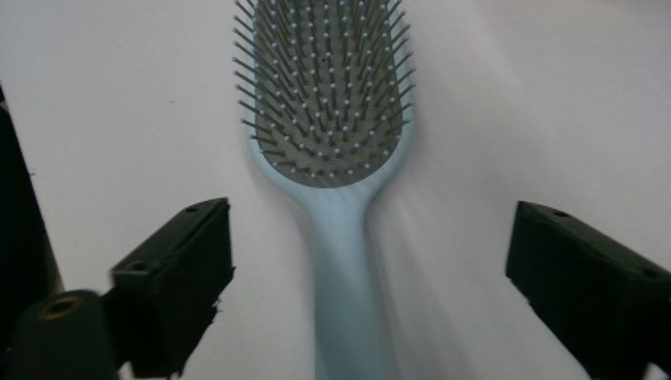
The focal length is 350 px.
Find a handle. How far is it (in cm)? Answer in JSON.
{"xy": [350, 326], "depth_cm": 13.3}
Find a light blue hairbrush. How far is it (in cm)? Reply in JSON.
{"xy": [325, 73], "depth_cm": 14.8}
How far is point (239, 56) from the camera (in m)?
0.17
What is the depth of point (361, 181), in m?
0.14
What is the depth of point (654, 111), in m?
0.16
